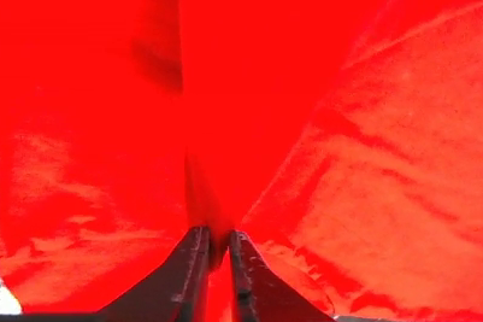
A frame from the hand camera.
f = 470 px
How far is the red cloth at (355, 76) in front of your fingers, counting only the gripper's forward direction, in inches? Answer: 3.6 inches
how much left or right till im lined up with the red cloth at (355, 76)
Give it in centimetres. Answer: 6.1 centimetres right
